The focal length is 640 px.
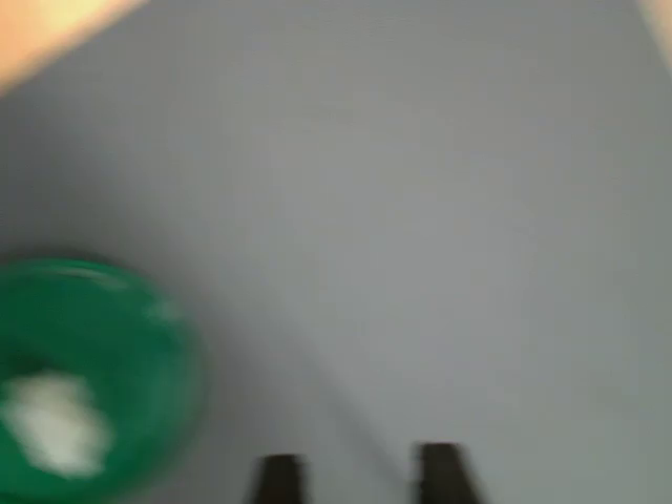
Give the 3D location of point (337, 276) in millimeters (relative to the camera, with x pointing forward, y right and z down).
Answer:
(247, 0, 9)

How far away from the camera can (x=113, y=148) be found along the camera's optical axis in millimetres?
224

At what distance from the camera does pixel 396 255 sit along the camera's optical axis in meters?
0.25

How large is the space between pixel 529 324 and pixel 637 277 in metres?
0.05

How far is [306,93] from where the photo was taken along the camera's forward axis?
23.7 centimetres

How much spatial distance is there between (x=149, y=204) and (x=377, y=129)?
3.50 inches

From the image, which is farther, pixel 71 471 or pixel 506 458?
pixel 506 458

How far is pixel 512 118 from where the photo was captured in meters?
0.26

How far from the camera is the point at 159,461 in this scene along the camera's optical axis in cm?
24.0

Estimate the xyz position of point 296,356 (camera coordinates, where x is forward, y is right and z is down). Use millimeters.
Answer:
(248, -16, 40)

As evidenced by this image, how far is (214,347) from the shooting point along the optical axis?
240 millimetres

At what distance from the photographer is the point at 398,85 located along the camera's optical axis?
243 millimetres

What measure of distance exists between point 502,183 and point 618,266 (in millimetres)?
66

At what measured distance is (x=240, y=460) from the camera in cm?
24.7

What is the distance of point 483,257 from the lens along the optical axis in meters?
0.26

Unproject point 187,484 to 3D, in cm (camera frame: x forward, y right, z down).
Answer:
(24.3, -5.7, 8.8)

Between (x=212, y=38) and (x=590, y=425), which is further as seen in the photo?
(x=590, y=425)

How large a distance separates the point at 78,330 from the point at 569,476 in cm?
21.2

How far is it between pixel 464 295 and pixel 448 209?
3.6cm

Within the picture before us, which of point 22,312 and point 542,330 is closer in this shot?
point 22,312

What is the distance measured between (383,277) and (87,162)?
0.12 m
